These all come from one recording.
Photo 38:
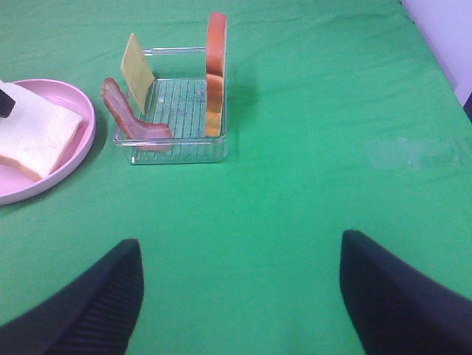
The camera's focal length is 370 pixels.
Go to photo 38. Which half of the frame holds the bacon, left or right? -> left
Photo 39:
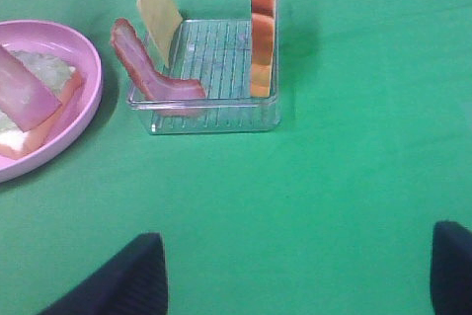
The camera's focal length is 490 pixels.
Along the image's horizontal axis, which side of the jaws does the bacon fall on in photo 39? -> left
